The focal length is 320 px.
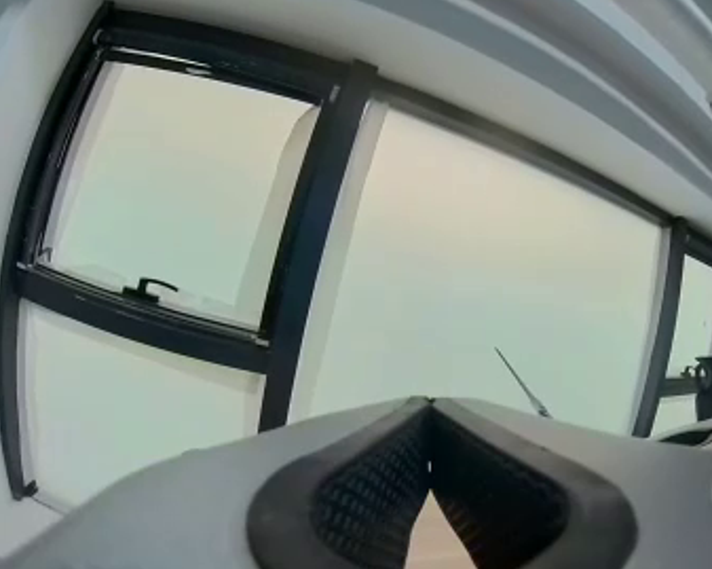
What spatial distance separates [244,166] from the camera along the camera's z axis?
0.893 metres

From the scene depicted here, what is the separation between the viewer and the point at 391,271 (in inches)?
38.77

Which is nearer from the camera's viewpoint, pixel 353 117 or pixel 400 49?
pixel 400 49

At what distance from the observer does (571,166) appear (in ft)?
3.214

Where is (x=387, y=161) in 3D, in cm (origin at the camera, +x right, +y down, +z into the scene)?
(9.2, -38.5, 95.2)

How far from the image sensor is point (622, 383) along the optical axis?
117.1cm

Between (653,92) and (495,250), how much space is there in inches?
32.61

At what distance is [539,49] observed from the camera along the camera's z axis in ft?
2.139

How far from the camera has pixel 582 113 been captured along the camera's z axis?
2.253 ft

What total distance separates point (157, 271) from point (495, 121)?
46.48 inches

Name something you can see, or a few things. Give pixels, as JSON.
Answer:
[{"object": "window wall", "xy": [186, 237]}]

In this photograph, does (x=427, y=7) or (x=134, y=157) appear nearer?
(x=427, y=7)

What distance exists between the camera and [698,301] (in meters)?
1.174

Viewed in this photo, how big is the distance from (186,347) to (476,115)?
1.144 metres

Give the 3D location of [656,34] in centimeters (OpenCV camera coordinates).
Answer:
(77.7, -66.6, 45.6)

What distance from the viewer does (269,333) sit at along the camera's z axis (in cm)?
87.7

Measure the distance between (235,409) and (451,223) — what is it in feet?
2.897

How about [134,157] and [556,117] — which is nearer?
[556,117]
